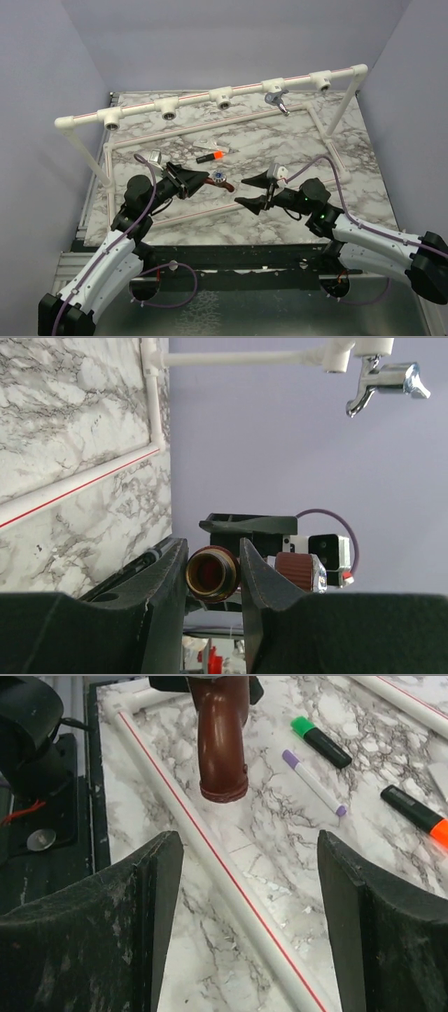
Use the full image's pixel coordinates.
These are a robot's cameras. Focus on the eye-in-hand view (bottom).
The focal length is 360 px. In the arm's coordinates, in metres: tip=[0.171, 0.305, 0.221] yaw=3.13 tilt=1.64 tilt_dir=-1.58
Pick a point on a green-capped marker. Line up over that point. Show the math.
Green-capped marker: at (322, 742)
Where the gripper would land: (252, 991)
Gap right in the image: about 0.091 m
Gap up in the image: about 0.302 m
Image right, in the arm's axes = (cos(yaw), sin(yaw)) = (cos(3.13), sin(3.13)) = (-1.000, 0.012)
Image up, in the arm's axes = (-sin(yaw), cos(yaw)) = (-0.012, -1.000)
Move = gap right * image right + gap up * image up = 0.091 * (-1.000, 0.012) + 0.302 * (-0.012, -1.000) = (-0.095, -0.301) m
New position = tip + move = (0.171, 0.305) + (-0.095, -0.301) = (0.076, 0.004) m
Length of the move = sqrt((-0.095)^2 + (-0.301)^2) = 0.316 m
Already lined up (within 0.02 m)? 0.316 >= 0.02, so no
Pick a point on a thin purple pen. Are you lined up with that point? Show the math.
Thin purple pen: at (314, 783)
Where the gripper would land: (252, 991)
Gap right in the image: about 0.074 m
Gap up in the image: about 0.232 m
Image right, in the arm's axes = (cos(yaw), sin(yaw)) = (cos(3.13), sin(3.13)) = (-1.000, 0.012)
Image up, in the arm's axes = (-sin(yaw), cos(yaw)) = (-0.012, -1.000)
Move = gap right * image right + gap up * image up = 0.074 * (-1.000, 0.012) + 0.232 * (-0.012, -1.000) = (-0.077, -0.231) m
New position = tip + move = (0.171, 0.305) + (-0.077, -0.231) = (0.094, 0.074) m
Length of the move = sqrt((-0.077)^2 + (-0.231)^2) = 0.243 m
Lined up (within 0.02 m)? 0.243 >= 0.02, so no
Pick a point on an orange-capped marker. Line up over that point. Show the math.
Orange-capped marker: at (421, 820)
Where the gripper would land: (252, 991)
Gap right in the image: about 0.189 m
Gap up in the image: about 0.169 m
Image right, in the arm's axes = (cos(yaw), sin(yaw)) = (cos(3.13), sin(3.13)) = (-1.000, 0.012)
Image up, in the arm's axes = (-sin(yaw), cos(yaw)) = (-0.012, -1.000)
Move = gap right * image right + gap up * image up = 0.189 * (-1.000, 0.012) + 0.169 * (-0.012, -1.000) = (-0.191, -0.167) m
New position = tip + move = (0.171, 0.305) + (-0.191, -0.167) = (-0.020, 0.138) m
Length of the move = sqrt((-0.191)^2 + (-0.167)^2) = 0.254 m
Already lined up (within 0.02 m)? 0.254 >= 0.02, so no
